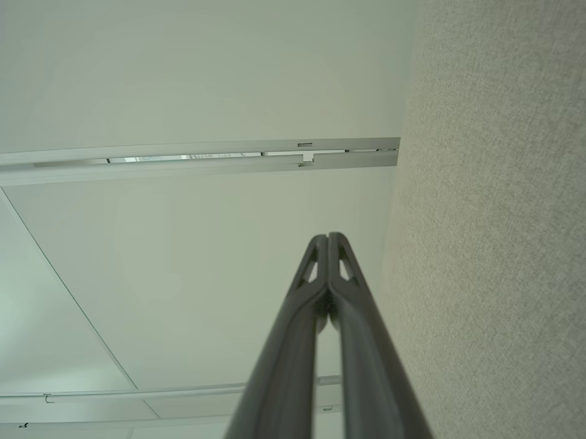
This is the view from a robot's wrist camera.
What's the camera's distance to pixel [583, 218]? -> about 0.121 m
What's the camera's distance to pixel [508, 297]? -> about 0.171 m
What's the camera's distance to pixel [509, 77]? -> about 0.164 m
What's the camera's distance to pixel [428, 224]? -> about 0.281 m
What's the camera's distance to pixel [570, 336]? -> about 0.131 m
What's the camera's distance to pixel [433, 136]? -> about 0.269 m
